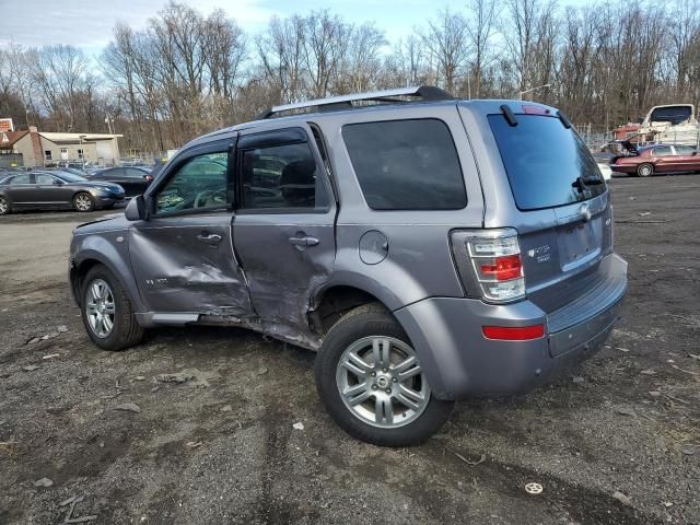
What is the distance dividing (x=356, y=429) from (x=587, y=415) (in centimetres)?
145

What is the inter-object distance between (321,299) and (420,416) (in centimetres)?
92

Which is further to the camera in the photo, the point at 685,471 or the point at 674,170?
the point at 674,170

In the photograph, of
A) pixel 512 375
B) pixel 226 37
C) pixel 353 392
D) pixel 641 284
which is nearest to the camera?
pixel 512 375

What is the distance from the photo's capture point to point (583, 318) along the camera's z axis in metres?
2.94

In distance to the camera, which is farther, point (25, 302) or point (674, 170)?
point (674, 170)

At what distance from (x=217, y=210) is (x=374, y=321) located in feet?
5.19

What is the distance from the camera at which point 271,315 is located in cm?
378

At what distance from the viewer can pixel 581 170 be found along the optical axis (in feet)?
11.0

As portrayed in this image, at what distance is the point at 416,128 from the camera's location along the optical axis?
294 centimetres

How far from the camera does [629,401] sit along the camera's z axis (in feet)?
11.5

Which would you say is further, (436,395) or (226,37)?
(226,37)

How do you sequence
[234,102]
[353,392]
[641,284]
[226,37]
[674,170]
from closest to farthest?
[353,392]
[641,284]
[674,170]
[234,102]
[226,37]

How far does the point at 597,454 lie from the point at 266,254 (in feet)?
7.47

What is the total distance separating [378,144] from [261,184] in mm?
988

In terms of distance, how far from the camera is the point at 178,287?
423 centimetres

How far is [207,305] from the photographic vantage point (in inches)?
163

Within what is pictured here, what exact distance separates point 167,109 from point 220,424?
76.1 metres

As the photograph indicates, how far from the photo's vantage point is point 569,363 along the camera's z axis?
2881 mm

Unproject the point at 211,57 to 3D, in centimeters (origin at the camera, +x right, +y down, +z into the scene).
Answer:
(-1849, -2740, 7300)

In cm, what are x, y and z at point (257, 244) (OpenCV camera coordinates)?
(-61, -12, 362)

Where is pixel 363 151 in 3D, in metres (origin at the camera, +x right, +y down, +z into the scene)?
(0.08, -0.64, 3.13)

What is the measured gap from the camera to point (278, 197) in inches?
141
